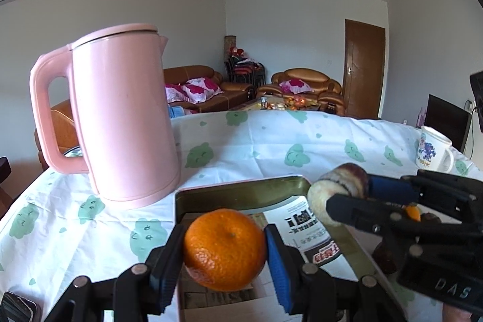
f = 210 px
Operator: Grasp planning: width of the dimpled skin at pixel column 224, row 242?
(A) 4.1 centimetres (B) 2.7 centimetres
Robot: A
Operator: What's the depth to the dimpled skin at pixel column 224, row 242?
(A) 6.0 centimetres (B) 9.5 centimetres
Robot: B
